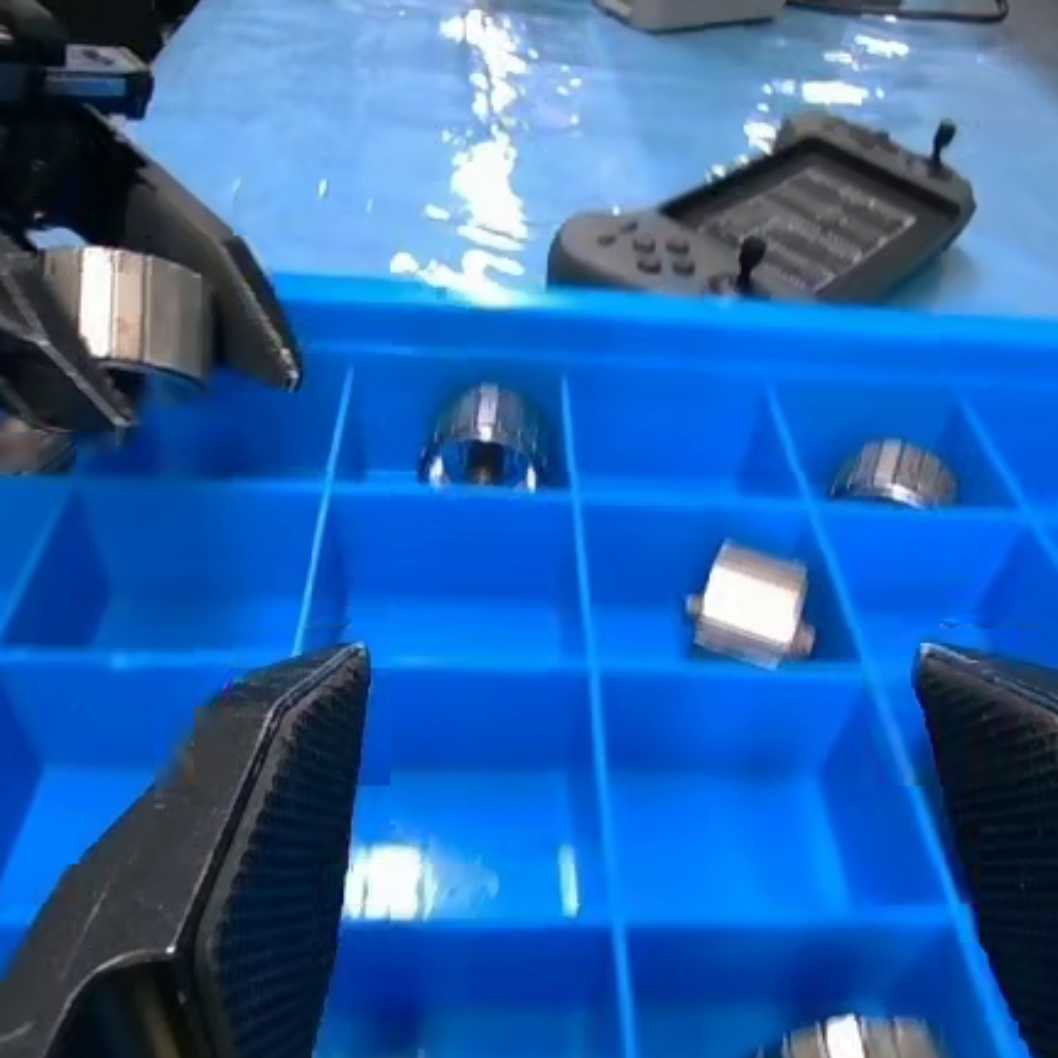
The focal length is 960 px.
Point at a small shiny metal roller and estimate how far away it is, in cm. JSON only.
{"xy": [887, 472], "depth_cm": 21.3}
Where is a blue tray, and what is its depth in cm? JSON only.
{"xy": [583, 808], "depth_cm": 17.3}
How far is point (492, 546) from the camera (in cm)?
20.2
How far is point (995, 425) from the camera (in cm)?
22.7
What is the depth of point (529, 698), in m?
0.17
